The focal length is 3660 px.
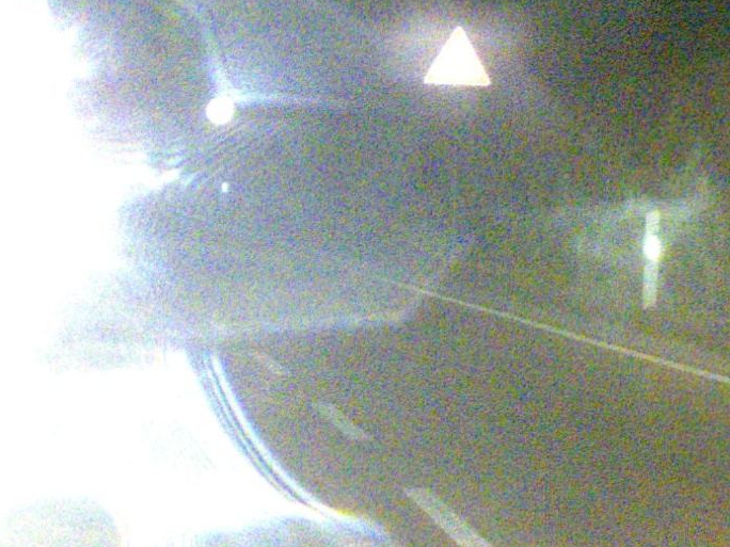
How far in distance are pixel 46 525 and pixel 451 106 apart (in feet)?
104

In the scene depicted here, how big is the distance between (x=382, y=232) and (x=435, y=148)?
1.28 meters

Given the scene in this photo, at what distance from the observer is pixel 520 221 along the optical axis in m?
46.8

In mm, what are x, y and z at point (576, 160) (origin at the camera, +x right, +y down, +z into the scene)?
(2698, -1428, 46741)

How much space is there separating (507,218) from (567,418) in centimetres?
264

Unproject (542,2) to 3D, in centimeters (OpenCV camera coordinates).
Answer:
(227, -344, 4665)

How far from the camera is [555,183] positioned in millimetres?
46773

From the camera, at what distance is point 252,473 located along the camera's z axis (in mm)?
17764

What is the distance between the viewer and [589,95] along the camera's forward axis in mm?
46707

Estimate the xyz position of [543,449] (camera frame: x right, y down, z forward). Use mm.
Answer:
(2274, 2227, 46747)

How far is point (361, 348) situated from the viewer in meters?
46.7

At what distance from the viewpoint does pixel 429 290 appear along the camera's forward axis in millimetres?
46819

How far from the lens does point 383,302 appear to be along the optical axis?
1840 inches

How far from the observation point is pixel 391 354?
154ft

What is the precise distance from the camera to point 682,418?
4671cm
